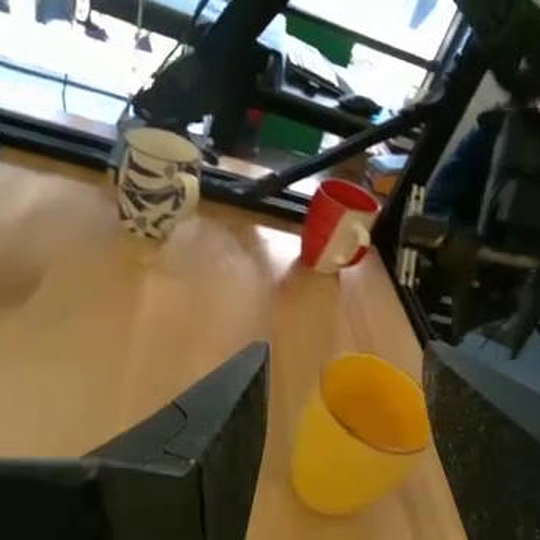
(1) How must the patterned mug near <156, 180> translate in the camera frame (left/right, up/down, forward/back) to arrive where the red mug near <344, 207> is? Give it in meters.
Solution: 0.207 m to the right, 0.020 m down, 0.064 m forward
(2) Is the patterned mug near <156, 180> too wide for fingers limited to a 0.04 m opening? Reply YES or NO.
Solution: YES
